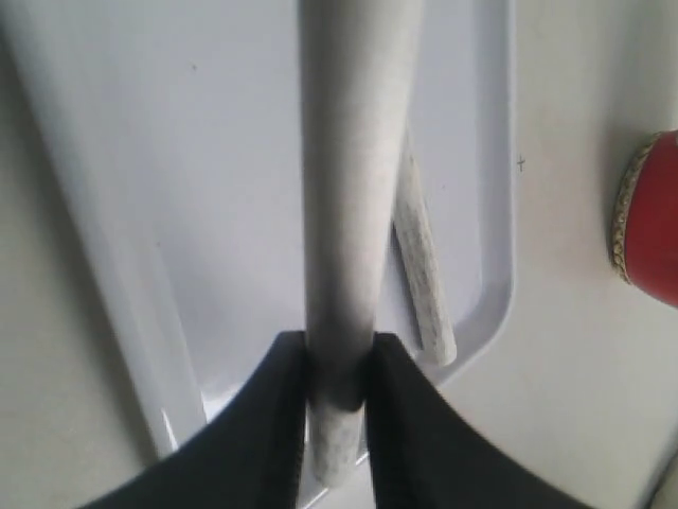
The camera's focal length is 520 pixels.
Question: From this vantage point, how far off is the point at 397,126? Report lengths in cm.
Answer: 6.9

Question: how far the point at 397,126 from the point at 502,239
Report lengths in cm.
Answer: 21.7

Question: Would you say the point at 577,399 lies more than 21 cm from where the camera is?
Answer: Yes

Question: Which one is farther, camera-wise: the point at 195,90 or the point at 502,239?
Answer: point at 502,239

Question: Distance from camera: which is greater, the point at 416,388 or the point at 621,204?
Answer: point at 621,204

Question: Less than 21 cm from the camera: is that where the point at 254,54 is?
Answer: Yes

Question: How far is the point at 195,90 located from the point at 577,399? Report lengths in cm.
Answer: 38.6

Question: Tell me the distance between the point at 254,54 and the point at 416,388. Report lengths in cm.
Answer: 11.2

